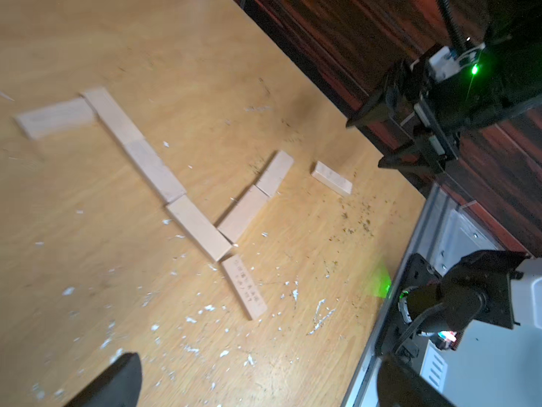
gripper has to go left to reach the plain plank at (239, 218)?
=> Yes.
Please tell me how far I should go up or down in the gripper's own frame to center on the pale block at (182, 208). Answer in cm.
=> You'd move 3.7 cm down.
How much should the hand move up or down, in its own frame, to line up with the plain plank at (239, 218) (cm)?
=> The gripper should go 5.8 cm down.
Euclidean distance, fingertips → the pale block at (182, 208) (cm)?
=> Distance from the fingertips to the pale block at (182, 208): 24.3 cm.
